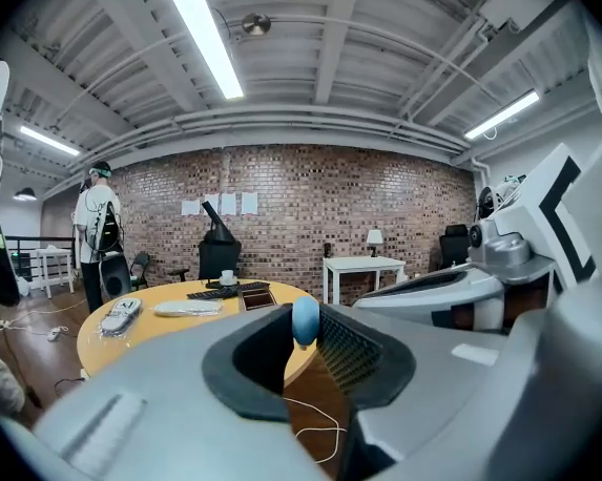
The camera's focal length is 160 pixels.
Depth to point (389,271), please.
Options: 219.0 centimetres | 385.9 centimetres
219.0 centimetres
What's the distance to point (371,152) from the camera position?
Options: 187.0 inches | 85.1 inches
85.1 inches
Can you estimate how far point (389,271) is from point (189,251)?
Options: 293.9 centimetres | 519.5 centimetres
293.9 centimetres
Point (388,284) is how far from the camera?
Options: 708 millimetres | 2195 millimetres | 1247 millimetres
2195 millimetres
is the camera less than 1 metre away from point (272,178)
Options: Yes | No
No
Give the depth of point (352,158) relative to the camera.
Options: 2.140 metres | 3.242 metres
2.140 metres
